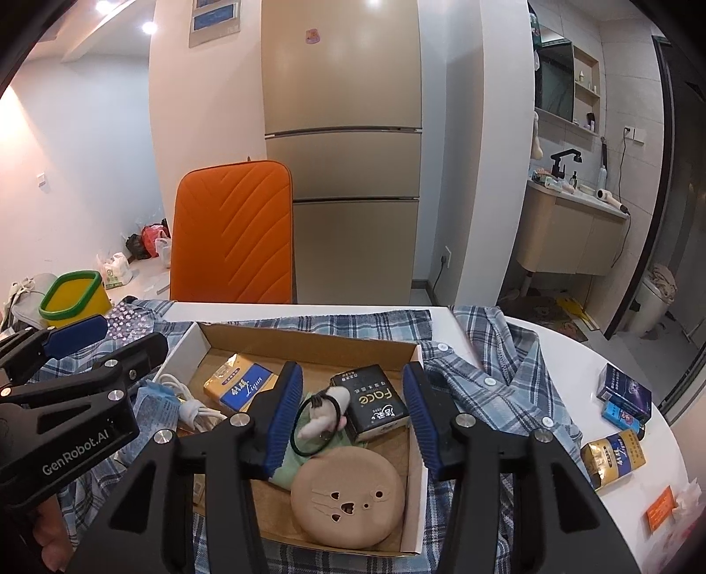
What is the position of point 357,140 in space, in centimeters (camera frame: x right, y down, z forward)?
(1.5, -49.6, 75.5)

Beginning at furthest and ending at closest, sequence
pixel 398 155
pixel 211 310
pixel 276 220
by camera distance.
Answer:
pixel 398 155 > pixel 276 220 > pixel 211 310

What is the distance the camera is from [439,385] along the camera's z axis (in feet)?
0.782

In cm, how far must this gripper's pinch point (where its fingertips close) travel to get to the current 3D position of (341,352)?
12.8

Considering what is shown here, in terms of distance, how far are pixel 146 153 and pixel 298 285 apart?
2.818 meters

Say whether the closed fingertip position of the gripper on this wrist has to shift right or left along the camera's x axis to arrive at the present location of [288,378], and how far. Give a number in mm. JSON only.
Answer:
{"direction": "left", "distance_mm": 27}

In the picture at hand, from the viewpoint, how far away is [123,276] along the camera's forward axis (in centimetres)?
176.9

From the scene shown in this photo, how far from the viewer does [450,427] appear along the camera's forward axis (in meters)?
0.076

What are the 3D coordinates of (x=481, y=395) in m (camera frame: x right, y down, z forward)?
(0.112, 0.085, 0.207)

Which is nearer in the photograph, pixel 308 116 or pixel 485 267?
pixel 308 116

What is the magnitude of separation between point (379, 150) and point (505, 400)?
803 millimetres

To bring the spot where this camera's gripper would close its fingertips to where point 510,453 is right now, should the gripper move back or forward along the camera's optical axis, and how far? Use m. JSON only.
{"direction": "back", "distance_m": 0.066}

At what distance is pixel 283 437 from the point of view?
0.274ft

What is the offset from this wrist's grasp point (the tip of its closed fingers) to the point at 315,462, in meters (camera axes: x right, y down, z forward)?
(-0.028, 0.079, 0.036)

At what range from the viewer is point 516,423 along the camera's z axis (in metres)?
0.180

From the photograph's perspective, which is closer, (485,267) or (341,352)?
(341,352)

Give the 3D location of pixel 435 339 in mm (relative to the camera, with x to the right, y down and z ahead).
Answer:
(99, 50, 313)

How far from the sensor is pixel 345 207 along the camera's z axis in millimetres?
887

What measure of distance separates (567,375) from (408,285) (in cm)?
83.8

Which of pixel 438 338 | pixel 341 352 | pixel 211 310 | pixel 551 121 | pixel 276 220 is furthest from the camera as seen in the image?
pixel 551 121

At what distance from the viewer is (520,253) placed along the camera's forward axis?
3.687 feet

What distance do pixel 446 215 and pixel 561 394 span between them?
1.194m

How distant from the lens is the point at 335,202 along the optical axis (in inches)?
34.47

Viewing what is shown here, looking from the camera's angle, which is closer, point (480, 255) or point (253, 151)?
point (480, 255)

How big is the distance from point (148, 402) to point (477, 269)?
1201 millimetres

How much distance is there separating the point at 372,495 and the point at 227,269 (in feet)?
1.777

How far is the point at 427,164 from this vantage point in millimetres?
1267
